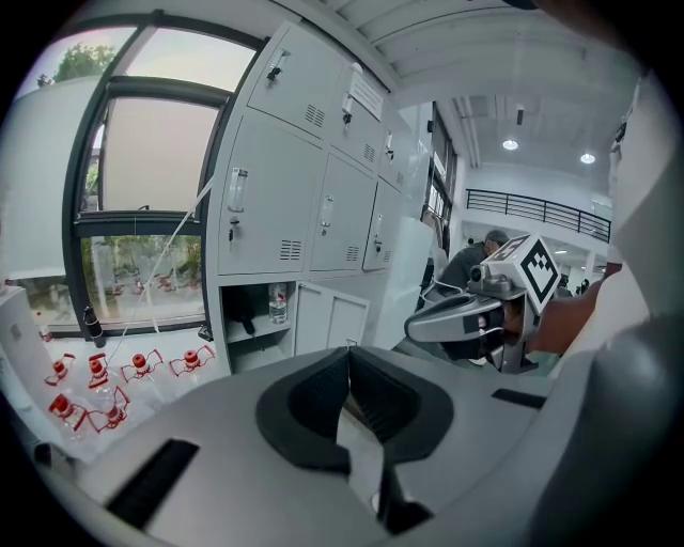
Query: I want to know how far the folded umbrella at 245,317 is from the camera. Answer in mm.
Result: 552
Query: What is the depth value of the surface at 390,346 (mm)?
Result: 1214
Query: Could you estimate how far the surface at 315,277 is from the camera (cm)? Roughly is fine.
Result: 60
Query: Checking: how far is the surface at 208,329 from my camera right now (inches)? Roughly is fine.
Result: 34
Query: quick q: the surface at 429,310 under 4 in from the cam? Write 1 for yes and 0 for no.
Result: 0
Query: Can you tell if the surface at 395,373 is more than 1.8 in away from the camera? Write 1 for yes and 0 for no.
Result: 1
